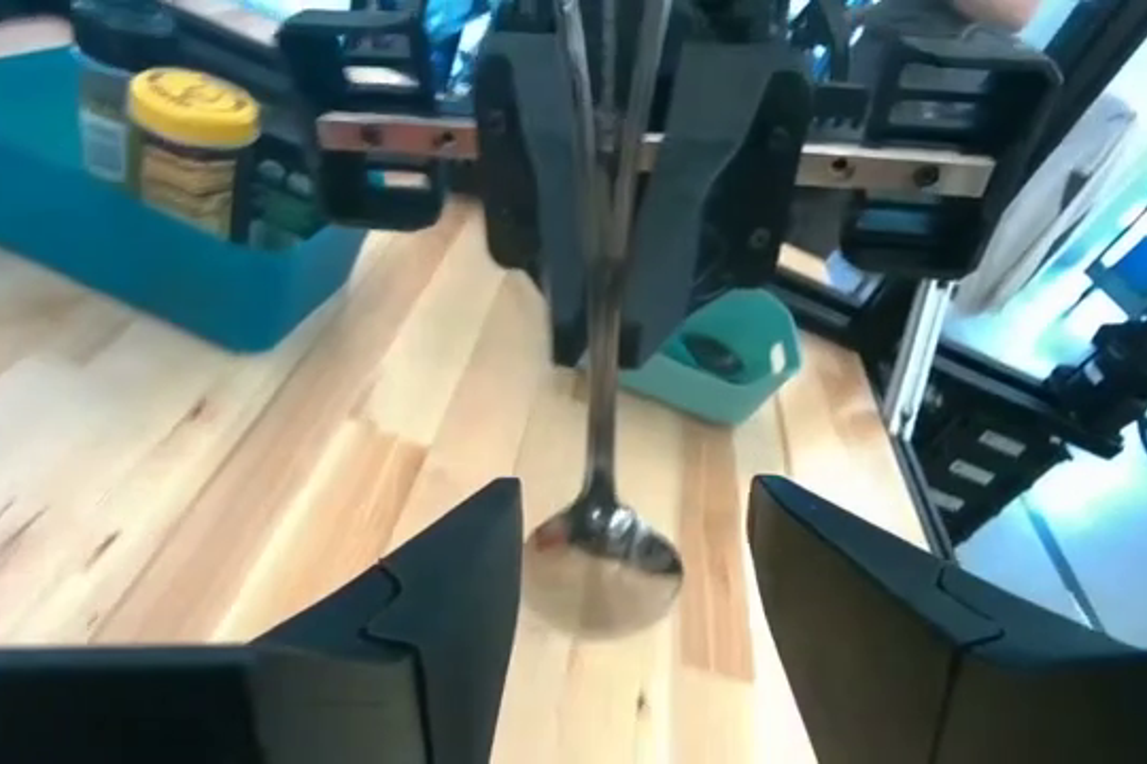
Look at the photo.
Taking the camera as the origin, where is the yellow-lidded jar? Express it as x, y, z in cm along x right, y down, z forward.
=> (-16.2, -11.4, 28.4)
